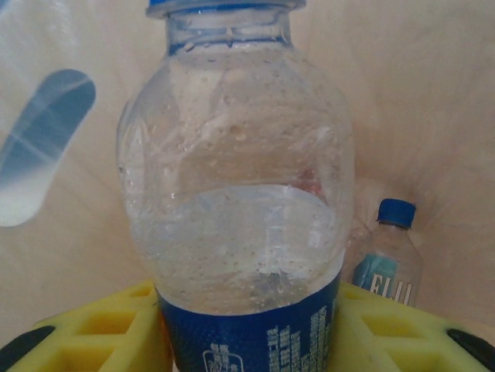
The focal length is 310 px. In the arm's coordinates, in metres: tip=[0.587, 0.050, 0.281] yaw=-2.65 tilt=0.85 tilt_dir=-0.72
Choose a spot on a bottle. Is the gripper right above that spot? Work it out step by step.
Bottle: at (236, 150)
Spot straight below the gripper: (250, 294)
Error right in the image ≈ 0.009 m (measured in the arm's xy plane; from this camera angle, the point appears left of the landing spot)
Error up in the image ≈ 0.032 m
Image right, in the arm's axes = (cos(yaw), sin(yaw)) = (cos(-2.65), sin(-2.65)) = (-0.882, -0.472)
Image up, in the arm's axes = (-sin(yaw), cos(yaw)) = (0.472, -0.882)
Move = error right × image right + error up × image up = 0.009 × (-0.882, -0.472) + 0.032 × (0.472, -0.882) = (0.007, -0.032) m
New position = tip + move = (0.587, 0.050) + (0.007, -0.032) = (0.594, 0.018) m
Distance to move = √(0.007² + (-0.032)²) = 0.033 m
Lined up (within 0.02 m)? 0.033 ≥ 0.02, so no
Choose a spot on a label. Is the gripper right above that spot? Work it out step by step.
Label: at (286, 339)
Spot straight below the gripper: (250, 294)
Error right in the image ≈ 0.018 m
Error up in the image ≈ -0.007 m
Image right, in the arm's axes = (cos(yaw), sin(yaw)) = (cos(-2.65), sin(-2.65)) = (-0.882, -0.472)
Image up, in the arm's axes = (-sin(yaw), cos(yaw)) = (0.472, -0.882)
Move = error right × image right + error up × image up = 0.018 × (-0.882, -0.472) + (-0.007) × (0.472, -0.882) = (-0.019, -0.002) m
New position = tip + move = (0.587, 0.050) + (-0.019, -0.002) = (0.568, 0.048) m
Distance to move = √((-0.019)² + (-0.002)²) = 0.019 m
Lined up (within 0.02 m)? 0.019 < 0.02, so yes
